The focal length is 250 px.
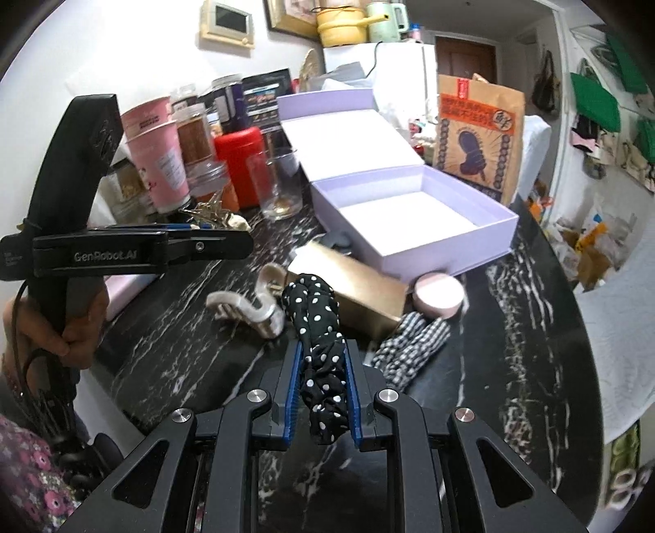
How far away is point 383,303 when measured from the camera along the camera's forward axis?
19.8 centimetres

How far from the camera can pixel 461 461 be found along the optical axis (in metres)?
0.047

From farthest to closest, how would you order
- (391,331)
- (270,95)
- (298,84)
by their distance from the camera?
1. (298,84)
2. (270,95)
3. (391,331)

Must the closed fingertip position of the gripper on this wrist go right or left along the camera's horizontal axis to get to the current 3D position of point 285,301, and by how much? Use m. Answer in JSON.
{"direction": "left", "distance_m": 0.023}

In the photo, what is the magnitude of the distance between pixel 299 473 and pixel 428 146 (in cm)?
66.9

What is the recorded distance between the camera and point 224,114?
0.363 meters

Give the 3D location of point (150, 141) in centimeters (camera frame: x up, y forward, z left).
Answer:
(18.7, 24.5, 23.4)

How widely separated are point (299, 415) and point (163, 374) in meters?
0.150

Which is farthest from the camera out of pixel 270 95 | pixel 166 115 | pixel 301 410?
pixel 270 95

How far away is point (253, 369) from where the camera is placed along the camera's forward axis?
0.210 m

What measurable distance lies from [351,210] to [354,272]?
217 mm

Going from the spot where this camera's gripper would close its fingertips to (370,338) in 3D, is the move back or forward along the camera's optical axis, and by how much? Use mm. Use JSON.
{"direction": "forward", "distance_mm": 89}

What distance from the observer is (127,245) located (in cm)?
8.5

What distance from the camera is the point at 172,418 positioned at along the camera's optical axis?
0.060m

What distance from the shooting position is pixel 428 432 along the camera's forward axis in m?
0.063

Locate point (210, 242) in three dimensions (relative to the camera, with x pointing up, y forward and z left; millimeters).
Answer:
(21, 132, 63)

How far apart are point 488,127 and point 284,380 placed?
0.441m

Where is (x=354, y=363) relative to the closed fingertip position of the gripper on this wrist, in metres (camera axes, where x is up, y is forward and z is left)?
(0.003, -0.033, -0.012)

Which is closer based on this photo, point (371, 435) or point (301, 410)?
point (371, 435)

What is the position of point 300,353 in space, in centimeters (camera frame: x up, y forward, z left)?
(-3.2, 10.7, 1.0)

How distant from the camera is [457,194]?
1.161 feet

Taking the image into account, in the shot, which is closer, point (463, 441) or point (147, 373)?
point (463, 441)

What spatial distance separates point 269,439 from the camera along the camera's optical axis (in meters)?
0.064

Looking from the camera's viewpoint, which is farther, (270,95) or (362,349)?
(270,95)

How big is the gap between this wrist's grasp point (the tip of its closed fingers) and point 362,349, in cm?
9.4

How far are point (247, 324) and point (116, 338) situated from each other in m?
0.200

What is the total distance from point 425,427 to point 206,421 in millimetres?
69
